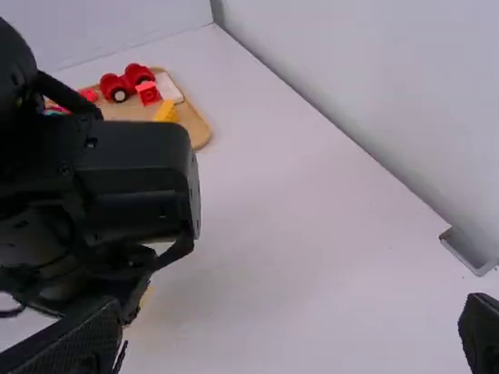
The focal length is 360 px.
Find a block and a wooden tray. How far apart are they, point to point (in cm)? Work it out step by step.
Block: pixel (148, 92), depth ~ 62.3 cm
Wooden tray: pixel (130, 110), depth ~ 62.5 cm
Gap across the image ~ 4.6 cm
Depth gap = 62.5 - 62.3 = 0.2 cm
Straight-line distance = sqrt(gap across the image**2 + depth gap**2) = sqrt(4.6**2 + 0.2**2) = 4.6 cm
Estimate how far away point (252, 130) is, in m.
0.59
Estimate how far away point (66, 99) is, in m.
0.21
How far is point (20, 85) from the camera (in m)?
0.16
